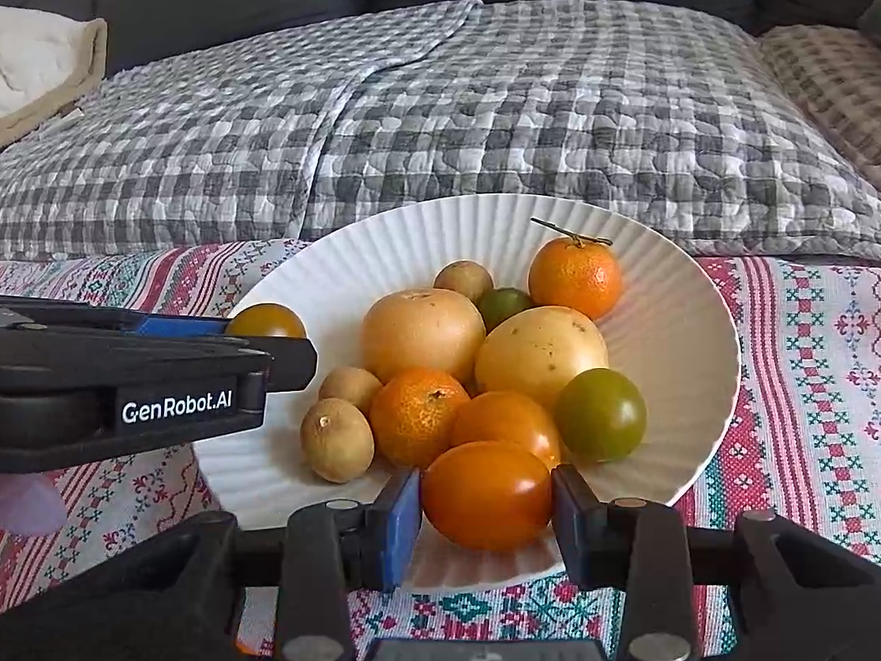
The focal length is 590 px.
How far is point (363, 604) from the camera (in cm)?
18.2
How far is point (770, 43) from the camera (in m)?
0.589
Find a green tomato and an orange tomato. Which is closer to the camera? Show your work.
Green tomato: pixel (601, 413), depth: about 17.7 cm
Orange tomato: pixel (487, 491), depth: about 12.8 cm
Depths: 12.8 < 17.7
Closer to the camera: orange tomato
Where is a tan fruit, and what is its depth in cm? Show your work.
Position in the image: (338, 445)
Edges: (323, 400), (349, 479)
Apparent size = sqrt((349 - 323)^2 + (479 - 400)^2) = 83 px
Real size: about 2.8 cm
Distance from the camera = focal length * real size / apparent size = 590 * 2.8 / 83 = 19.9 cm
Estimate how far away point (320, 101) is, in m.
0.382
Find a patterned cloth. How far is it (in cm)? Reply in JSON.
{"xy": [868, 431], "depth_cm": 20.1}
